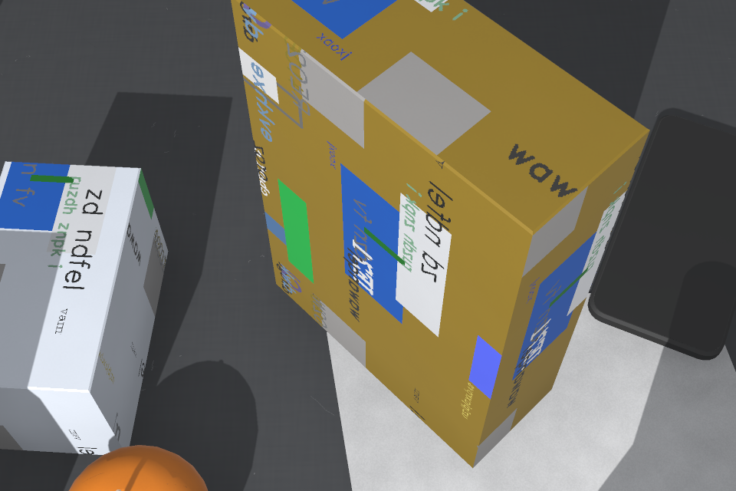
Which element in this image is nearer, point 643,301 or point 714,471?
point 714,471

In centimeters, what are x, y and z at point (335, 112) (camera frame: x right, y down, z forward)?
(-1.2, -4.8, 35.8)

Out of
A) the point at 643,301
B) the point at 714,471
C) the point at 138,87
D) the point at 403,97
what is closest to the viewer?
the point at 403,97

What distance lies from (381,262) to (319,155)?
0.175 ft

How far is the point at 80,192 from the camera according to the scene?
18.95 inches

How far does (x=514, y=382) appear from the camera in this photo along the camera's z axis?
1.407ft

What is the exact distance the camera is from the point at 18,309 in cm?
44.7

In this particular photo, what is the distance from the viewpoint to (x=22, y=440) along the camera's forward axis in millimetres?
483

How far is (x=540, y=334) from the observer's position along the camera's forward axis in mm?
407

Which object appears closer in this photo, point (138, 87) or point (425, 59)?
point (425, 59)

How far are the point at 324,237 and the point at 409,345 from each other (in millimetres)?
62

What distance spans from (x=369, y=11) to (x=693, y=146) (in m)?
0.296

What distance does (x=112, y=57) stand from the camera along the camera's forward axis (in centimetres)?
63.4

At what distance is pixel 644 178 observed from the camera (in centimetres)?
57.1

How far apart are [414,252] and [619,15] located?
1.131ft

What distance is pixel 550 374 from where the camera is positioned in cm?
47.9

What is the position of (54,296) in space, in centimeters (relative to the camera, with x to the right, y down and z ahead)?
(-14.2, 2.3, 45.1)
